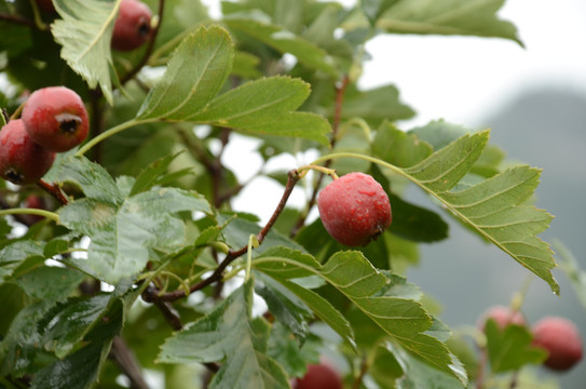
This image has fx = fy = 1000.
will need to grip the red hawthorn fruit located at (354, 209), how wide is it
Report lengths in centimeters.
1.9 cm
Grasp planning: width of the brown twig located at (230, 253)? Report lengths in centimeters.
0.3 cm
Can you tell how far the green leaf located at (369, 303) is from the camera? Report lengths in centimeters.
26.4 cm
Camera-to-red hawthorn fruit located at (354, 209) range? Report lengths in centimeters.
26.3 cm
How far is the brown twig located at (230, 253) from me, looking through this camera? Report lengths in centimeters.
26.7 cm
